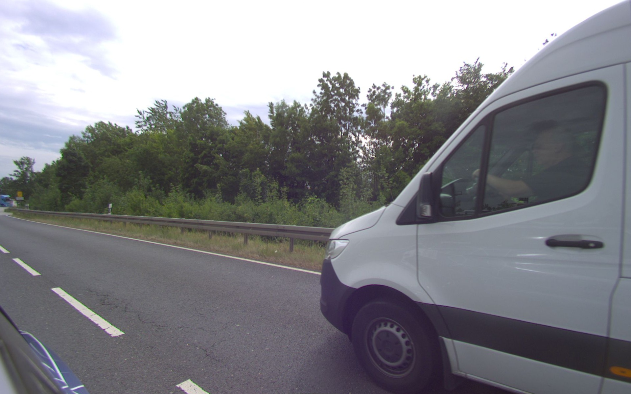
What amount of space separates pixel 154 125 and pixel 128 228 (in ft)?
83.6

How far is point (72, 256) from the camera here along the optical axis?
8.87 meters

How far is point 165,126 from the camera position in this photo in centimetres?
3479

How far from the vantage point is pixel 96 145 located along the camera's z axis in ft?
147

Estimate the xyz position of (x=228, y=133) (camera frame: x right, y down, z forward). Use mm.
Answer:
(-7282, -5436, 29125)

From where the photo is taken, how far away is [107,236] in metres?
13.9

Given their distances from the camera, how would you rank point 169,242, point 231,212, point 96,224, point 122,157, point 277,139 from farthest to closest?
1. point 122,157
2. point 277,139
3. point 96,224
4. point 231,212
5. point 169,242

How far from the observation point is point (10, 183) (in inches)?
2648

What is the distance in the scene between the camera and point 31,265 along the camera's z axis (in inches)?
302

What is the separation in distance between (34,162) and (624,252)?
298 feet

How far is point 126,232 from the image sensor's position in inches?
573

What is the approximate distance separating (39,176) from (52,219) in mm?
68883

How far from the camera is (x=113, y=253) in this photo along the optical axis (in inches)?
362

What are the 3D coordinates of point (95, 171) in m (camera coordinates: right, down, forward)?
(-26.21, -2.88, 39.89)

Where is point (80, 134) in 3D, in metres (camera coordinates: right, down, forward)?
(-30.46, -7.96, 43.42)

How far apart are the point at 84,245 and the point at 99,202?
54.0 feet

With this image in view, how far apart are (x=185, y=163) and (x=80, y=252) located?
18199 mm

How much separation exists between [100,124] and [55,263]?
4490 centimetres

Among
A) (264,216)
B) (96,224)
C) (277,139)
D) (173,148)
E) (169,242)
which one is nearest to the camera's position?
(169,242)

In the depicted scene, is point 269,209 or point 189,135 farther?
point 189,135

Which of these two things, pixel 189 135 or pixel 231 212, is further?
pixel 189 135

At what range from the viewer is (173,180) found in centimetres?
3729
